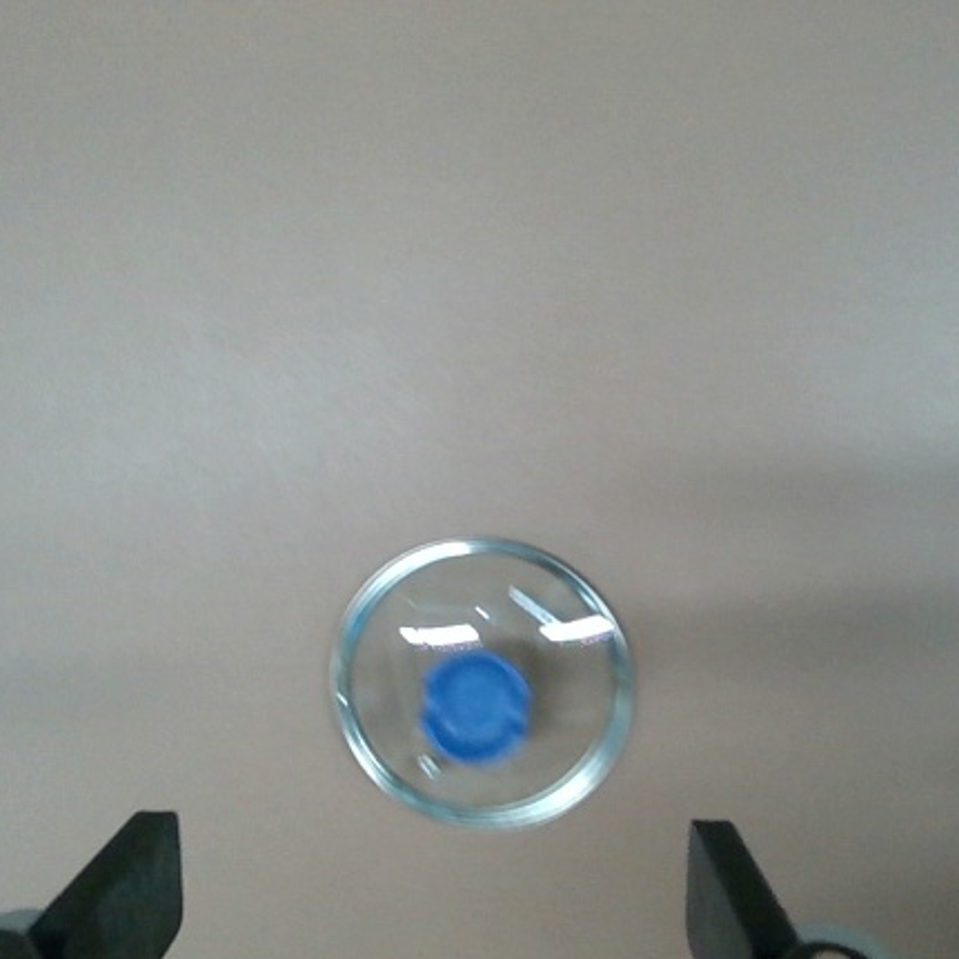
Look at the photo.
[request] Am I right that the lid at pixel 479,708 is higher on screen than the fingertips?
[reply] Yes.
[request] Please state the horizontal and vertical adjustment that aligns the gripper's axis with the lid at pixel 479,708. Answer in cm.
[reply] Move the gripper 0.4 cm to the right and 5.0 cm down.
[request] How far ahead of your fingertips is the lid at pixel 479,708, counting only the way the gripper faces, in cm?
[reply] 28.6 cm in the pointing direction.
